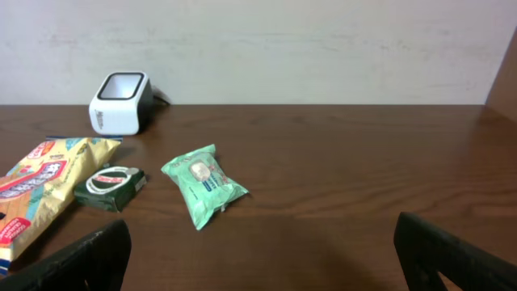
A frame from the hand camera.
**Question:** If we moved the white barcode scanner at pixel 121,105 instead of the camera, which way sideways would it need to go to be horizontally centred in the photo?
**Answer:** Right

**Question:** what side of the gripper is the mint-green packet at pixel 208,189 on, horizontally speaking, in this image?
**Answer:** Left

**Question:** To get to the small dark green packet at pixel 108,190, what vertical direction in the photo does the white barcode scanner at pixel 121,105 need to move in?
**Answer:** Down

